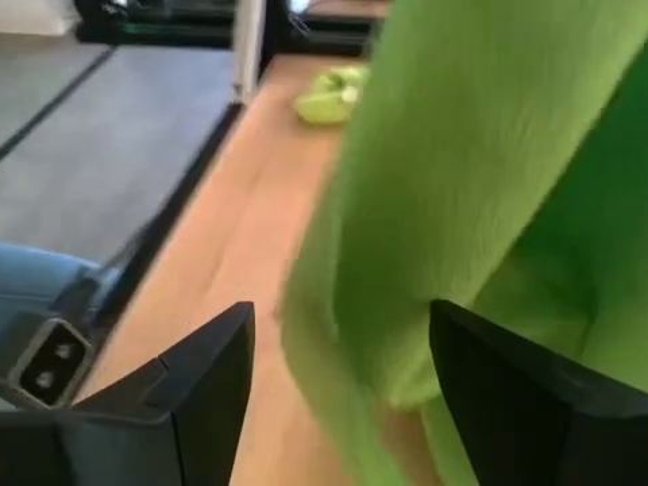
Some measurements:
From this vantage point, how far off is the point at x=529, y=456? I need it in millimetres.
Around 69mm.
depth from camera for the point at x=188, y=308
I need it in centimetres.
Its depth is about 31cm.
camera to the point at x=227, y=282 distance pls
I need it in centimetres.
Approximately 32cm.
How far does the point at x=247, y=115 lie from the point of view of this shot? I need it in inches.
Somewhere near 18in.
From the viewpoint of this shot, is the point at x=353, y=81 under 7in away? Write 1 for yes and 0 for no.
0
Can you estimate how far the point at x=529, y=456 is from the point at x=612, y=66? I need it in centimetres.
Just about 8cm.
